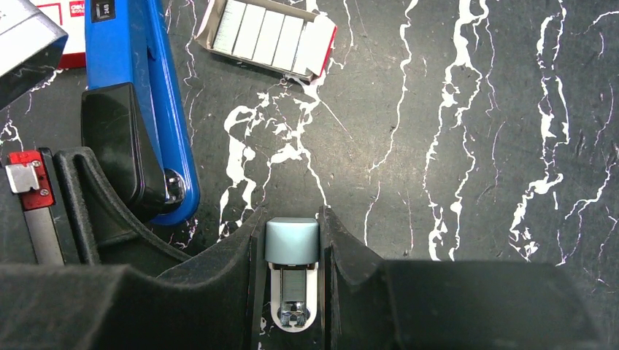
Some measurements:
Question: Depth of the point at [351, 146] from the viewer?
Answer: 20.1 centimetres

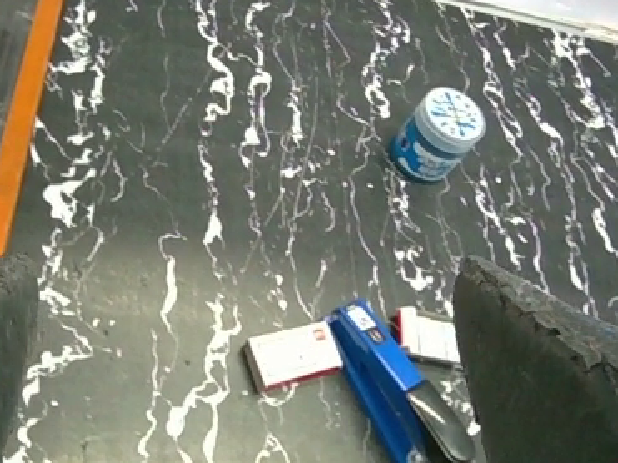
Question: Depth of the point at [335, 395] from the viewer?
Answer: 57.2 centimetres

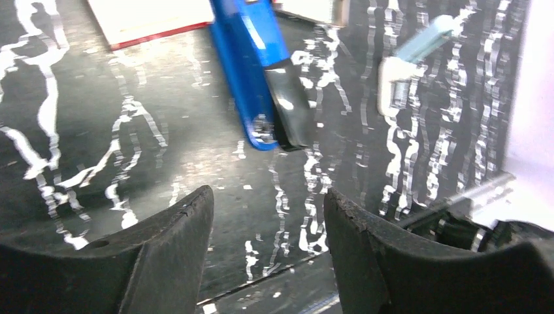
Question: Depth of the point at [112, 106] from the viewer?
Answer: 18.5 centimetres

